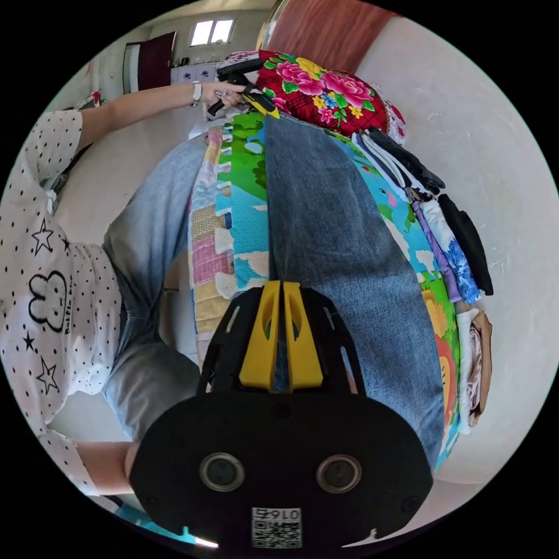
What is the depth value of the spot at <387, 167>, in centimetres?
About 50.0 cm.
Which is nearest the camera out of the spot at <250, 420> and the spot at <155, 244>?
The spot at <250, 420>.
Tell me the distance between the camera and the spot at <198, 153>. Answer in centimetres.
About 33.9 cm.
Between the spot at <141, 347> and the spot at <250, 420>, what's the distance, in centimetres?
About 49.9 cm.
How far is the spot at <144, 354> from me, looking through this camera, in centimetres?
About 33.6 cm.
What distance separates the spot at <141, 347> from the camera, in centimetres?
About 34.4 cm.
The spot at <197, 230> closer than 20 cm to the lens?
No.
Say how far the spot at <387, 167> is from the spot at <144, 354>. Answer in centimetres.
About 109.4 cm.
